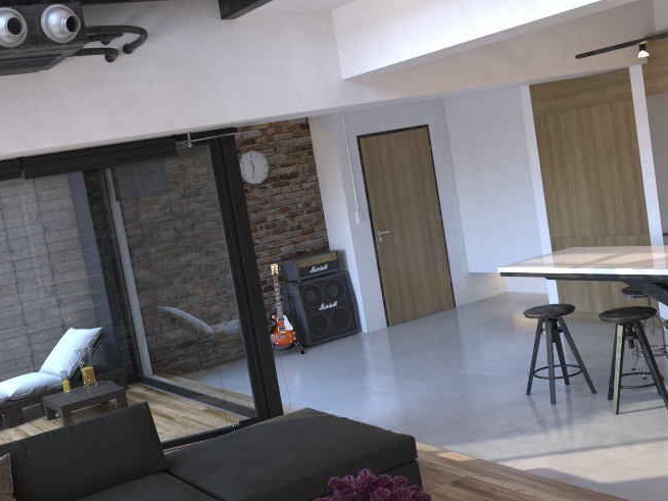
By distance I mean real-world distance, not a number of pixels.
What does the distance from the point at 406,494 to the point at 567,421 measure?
3.21m

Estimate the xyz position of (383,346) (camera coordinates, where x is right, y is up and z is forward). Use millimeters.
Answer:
(493, -963, 9100)

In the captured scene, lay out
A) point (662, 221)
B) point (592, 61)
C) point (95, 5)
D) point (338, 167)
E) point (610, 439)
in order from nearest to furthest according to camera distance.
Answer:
point (95, 5), point (610, 439), point (592, 61), point (662, 221), point (338, 167)

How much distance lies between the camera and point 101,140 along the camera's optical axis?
5.06 m

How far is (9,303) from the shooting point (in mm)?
5728

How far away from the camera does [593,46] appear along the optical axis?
287 inches

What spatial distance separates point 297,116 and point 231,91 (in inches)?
34.0

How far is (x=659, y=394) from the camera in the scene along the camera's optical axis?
6.21 meters

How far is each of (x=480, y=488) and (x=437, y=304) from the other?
6.89 meters

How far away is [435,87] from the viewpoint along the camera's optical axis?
640cm

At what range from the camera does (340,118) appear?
974cm

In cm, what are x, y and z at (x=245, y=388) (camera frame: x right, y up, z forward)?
(-61, -95, 621)

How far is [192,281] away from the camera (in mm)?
6070

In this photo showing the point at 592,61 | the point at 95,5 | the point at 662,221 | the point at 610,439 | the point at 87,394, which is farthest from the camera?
the point at 662,221

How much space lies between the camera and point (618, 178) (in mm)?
8071

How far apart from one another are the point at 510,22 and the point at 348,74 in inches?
56.8

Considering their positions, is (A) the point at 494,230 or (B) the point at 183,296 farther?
(A) the point at 494,230

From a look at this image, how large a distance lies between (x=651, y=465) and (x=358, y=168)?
546cm

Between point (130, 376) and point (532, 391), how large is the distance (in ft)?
9.62

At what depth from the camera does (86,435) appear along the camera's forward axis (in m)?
4.25

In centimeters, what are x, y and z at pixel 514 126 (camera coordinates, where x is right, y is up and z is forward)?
(188, 130, 970)

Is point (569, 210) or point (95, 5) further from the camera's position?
point (569, 210)
